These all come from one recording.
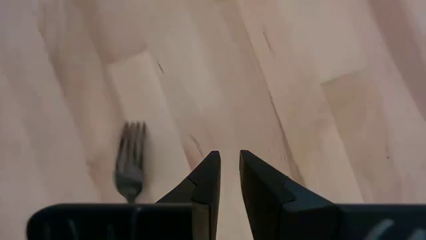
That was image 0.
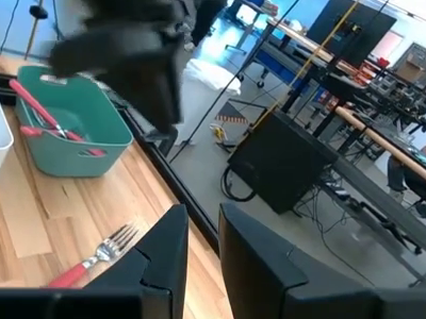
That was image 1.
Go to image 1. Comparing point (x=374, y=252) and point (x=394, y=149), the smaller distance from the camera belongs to point (x=394, y=149).
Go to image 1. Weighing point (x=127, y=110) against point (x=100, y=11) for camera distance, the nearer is point (x=100, y=11).
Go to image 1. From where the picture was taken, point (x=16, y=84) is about 50.1 cm away.
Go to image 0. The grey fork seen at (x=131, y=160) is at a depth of 19.3 cm.
